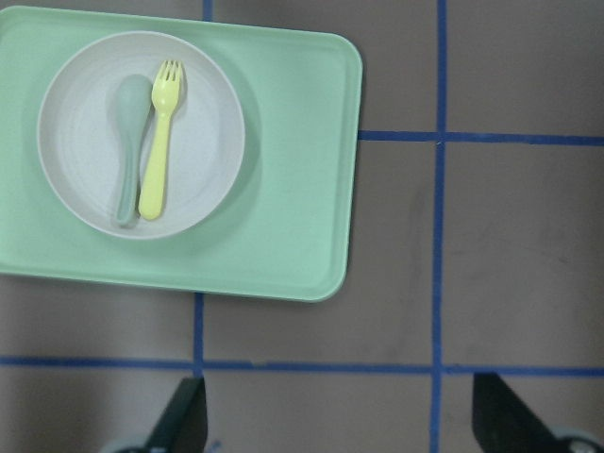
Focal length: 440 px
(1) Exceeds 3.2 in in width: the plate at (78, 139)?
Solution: yep
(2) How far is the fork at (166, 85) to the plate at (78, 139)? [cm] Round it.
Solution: The Euclidean distance from the fork at (166, 85) to the plate at (78, 139) measures 10 cm.
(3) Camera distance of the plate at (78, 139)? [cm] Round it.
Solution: The plate at (78, 139) sits 44 cm from the camera.
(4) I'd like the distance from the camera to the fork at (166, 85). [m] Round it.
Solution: From where the picture was taken, the fork at (166, 85) is about 0.43 m away.
